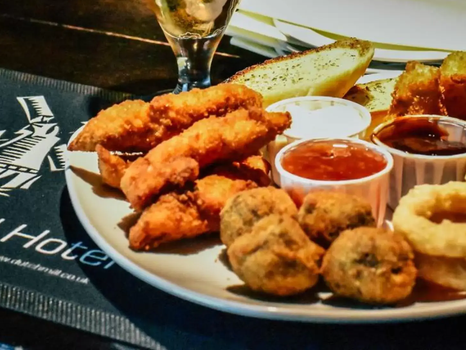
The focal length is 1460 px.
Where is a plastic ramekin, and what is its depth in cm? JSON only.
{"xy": [352, 187], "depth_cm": 71.4}
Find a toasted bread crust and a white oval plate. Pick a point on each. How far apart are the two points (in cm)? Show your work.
Toasted bread crust: pixel (301, 54), depth ≈ 88.9 cm
White oval plate: pixel (235, 299), depth ≈ 65.3 cm
Difference in the image plane ≈ 11.1 cm
Depth difference = 88.9 - 65.3 = 23.6 cm
Total distance = sqrt(difference in the image plane^2 + depth difference^2) = sqrt(11.1^2 + 23.6^2) = 26.1 cm
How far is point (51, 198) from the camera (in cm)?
76.6
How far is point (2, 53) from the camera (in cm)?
96.9
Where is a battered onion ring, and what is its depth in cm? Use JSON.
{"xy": [457, 233], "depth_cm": 66.4}
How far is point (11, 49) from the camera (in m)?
0.979
